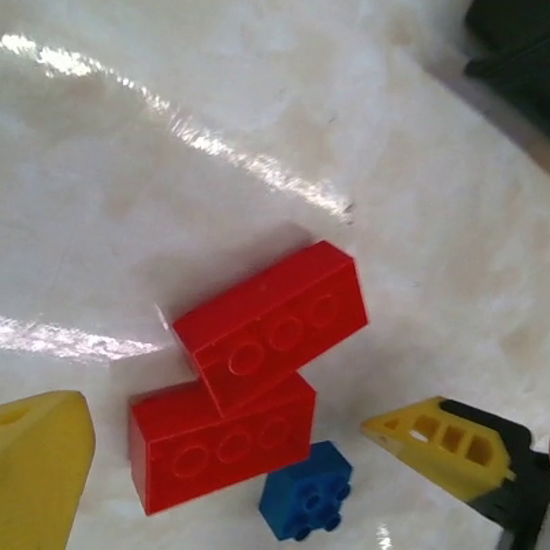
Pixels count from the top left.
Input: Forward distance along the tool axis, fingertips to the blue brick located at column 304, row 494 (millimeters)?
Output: Roughly 80 millimeters.
